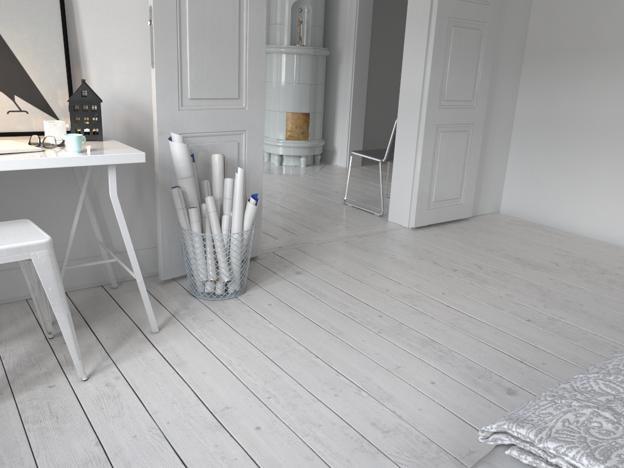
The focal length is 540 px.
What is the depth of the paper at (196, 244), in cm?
263.9
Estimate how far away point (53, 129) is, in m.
2.23
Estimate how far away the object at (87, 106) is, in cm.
226.7
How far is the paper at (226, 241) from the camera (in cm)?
273.6
